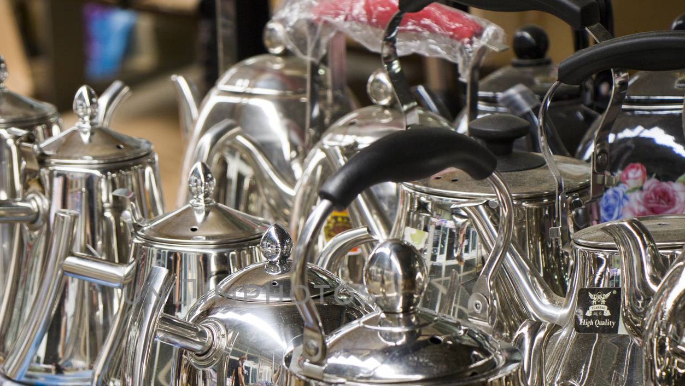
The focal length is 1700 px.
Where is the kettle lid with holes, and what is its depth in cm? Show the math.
Position in the image: (405, 332)
Edges: (298, 346), (505, 364)
Apparent size = sqrt((505 - 298)**2 + (364 - 346)**2) = 208 px
True size ~ 11.4 cm
Distance = focal length * true size / apparent size = 1700 * 11.4 / 208 = 93.2 cm
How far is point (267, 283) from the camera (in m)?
1.065
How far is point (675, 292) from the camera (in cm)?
93.6
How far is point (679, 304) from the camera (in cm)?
93.0
